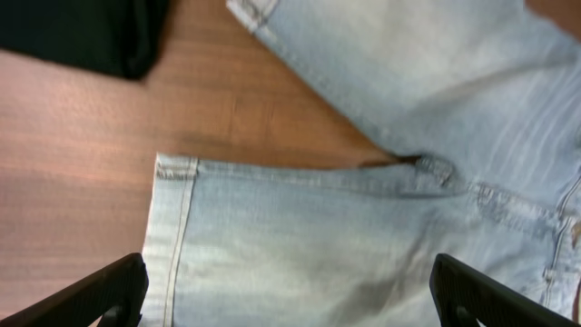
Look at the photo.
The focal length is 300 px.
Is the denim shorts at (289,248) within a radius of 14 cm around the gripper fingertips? No.
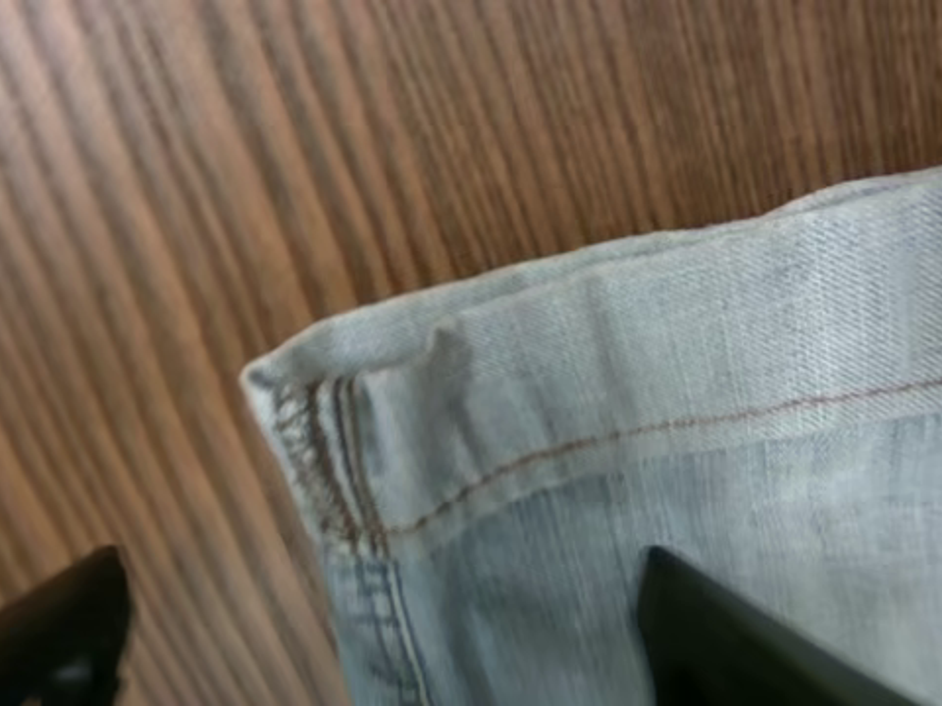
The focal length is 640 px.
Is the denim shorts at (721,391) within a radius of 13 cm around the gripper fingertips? Yes.
